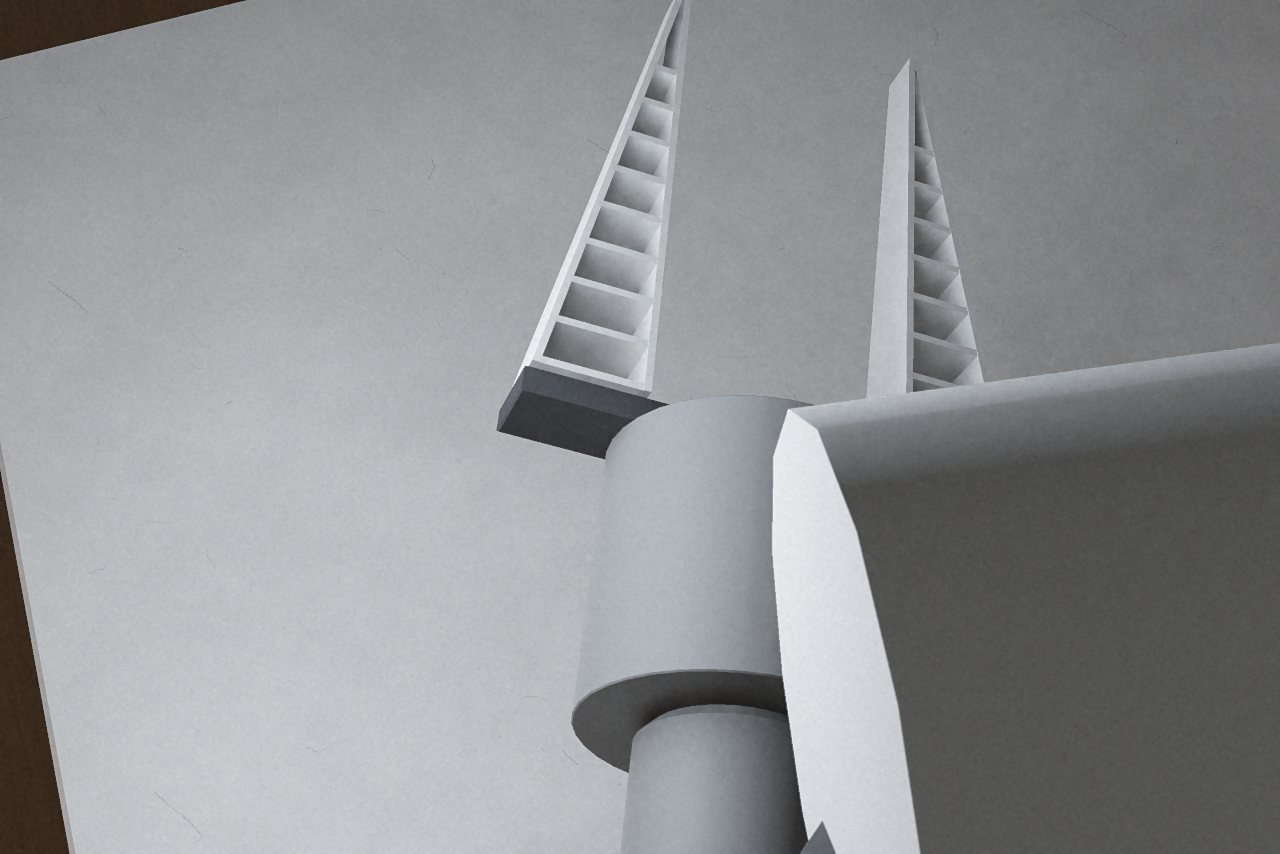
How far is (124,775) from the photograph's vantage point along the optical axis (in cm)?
54.9

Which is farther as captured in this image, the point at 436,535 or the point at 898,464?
the point at 436,535

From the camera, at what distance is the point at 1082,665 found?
0.194m

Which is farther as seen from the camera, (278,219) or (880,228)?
(278,219)

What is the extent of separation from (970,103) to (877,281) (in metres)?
0.245

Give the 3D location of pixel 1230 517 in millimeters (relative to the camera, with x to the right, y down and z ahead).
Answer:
(63, 10, 202)

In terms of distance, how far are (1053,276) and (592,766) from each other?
23.2 cm

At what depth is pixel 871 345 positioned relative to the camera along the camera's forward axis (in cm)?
44.8

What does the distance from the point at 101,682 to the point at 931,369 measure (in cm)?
27.6

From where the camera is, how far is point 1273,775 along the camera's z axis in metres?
0.193

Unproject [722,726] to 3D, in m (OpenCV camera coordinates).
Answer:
(0.016, 0.057, 0.357)

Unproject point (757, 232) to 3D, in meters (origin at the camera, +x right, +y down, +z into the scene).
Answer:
(0.040, -0.067, 0.649)

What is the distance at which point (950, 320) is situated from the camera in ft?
1.444

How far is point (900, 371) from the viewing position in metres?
0.425

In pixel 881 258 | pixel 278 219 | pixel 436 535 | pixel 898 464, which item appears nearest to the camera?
pixel 898 464

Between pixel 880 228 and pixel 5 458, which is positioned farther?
pixel 5 458

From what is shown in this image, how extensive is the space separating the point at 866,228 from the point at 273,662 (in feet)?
0.813

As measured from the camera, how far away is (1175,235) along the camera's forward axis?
64.7 cm

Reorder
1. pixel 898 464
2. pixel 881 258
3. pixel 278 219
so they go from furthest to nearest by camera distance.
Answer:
pixel 278 219, pixel 881 258, pixel 898 464

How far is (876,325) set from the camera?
0.448 m

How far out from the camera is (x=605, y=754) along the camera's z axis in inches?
15.42

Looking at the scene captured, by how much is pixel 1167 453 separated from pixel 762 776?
16.0 centimetres

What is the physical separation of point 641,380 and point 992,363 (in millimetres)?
250
